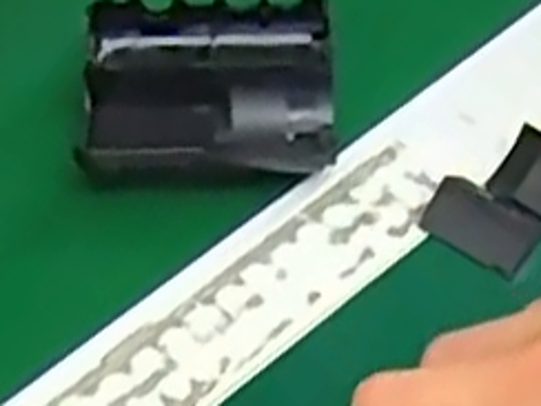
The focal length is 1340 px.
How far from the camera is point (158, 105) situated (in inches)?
16.60

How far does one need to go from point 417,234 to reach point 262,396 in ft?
0.233

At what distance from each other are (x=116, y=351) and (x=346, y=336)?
66 mm

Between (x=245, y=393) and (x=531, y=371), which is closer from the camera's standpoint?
(x=531, y=371)

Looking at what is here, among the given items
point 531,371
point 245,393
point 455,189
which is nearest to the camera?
point 531,371

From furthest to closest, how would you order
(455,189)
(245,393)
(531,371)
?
1. (455,189)
2. (245,393)
3. (531,371)

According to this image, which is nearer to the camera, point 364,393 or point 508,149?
point 364,393

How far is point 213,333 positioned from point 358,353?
41 millimetres

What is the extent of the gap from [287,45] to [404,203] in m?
0.068

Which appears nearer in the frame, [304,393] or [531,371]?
[531,371]

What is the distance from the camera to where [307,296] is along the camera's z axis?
0.390 metres

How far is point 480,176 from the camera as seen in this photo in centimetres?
41.9

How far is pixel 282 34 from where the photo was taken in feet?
1.433

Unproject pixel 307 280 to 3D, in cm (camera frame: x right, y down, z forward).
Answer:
(1.1, 2.3, 39.3)

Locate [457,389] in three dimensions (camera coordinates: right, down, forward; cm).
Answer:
(4.0, 4.0, 29.0)

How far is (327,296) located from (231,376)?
38mm

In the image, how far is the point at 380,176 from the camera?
0.418m

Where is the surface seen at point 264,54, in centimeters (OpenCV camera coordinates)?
(-0.2, -5.0, 44.9)

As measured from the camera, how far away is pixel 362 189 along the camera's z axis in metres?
0.416

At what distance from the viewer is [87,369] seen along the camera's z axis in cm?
37.5

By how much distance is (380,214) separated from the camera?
40.8cm

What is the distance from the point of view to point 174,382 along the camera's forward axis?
1.222 feet

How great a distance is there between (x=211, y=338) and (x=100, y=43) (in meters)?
0.112
